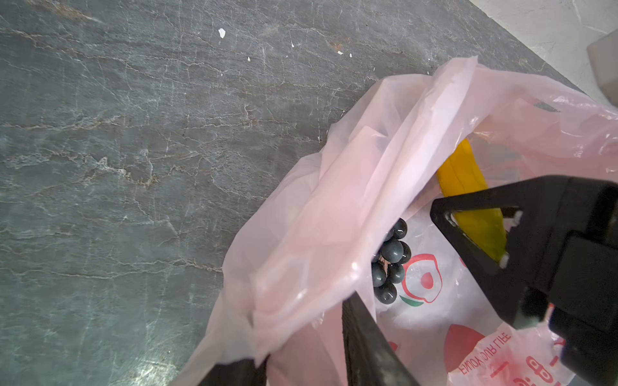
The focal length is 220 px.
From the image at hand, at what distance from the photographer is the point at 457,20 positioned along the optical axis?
0.36 m

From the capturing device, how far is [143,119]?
17.0cm

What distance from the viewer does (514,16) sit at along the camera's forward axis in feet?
1.36

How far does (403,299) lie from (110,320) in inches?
8.96

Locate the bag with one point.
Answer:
(334, 216)

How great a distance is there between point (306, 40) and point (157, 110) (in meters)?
0.17

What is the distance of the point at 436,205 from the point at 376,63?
0.626 feet

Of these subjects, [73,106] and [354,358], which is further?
[73,106]

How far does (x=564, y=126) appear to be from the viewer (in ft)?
0.51

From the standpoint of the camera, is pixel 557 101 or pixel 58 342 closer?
pixel 58 342

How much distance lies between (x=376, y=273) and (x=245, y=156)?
0.14m

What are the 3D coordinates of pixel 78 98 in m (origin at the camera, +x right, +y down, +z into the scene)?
(-0.170, -0.059, 0.159)

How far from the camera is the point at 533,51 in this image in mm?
439

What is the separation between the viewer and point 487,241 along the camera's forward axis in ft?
0.44

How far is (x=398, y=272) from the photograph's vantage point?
0.628 ft

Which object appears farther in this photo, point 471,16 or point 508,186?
point 471,16

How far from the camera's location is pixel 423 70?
11.79 inches

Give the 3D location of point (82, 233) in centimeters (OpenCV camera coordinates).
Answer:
(-14.8, 3.0, 14.2)
